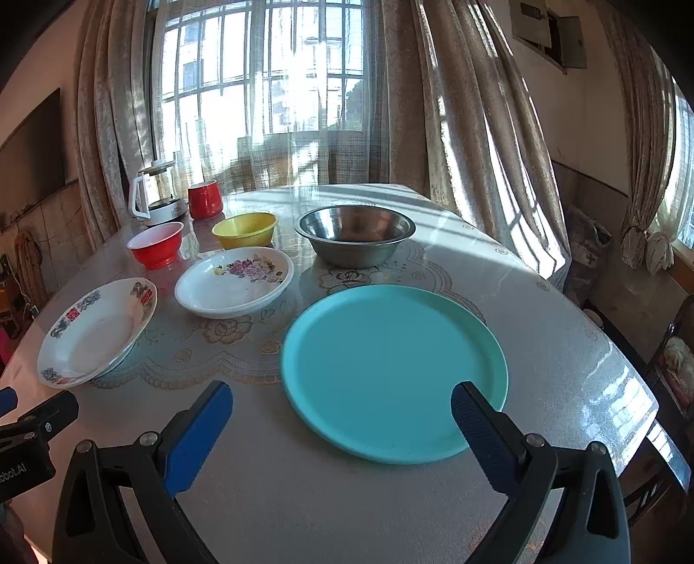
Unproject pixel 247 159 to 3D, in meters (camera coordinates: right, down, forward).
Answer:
(-0.411, -0.622, 0.988)

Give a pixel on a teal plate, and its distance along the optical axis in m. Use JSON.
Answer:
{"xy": [393, 369], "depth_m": 0.227}

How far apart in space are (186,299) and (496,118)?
1219 mm

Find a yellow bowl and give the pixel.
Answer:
(245, 230)

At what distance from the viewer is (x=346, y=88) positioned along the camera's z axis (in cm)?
86.9

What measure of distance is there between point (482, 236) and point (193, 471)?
0.591 meters

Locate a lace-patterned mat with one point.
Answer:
(243, 347)

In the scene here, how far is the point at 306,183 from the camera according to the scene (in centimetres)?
106.1

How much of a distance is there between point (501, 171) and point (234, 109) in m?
1.162

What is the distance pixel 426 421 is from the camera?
0.598ft

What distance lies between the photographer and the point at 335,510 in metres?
0.131

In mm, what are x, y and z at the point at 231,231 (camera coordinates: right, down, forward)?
(-200, -130, 446)

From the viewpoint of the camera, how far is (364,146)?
1008 millimetres

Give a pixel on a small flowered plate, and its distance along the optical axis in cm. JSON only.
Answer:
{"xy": [234, 282], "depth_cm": 33.4}

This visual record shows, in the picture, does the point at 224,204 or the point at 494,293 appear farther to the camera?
the point at 224,204

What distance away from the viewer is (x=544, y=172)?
878 mm

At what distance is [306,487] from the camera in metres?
0.144

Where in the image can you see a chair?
(665, 380)

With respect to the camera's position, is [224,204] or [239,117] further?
[239,117]

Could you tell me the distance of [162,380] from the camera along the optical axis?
0.674ft

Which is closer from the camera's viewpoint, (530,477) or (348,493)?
(530,477)

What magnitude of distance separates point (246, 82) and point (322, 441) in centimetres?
126.5

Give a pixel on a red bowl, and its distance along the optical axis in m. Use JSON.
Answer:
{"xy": [156, 245], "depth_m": 0.350}
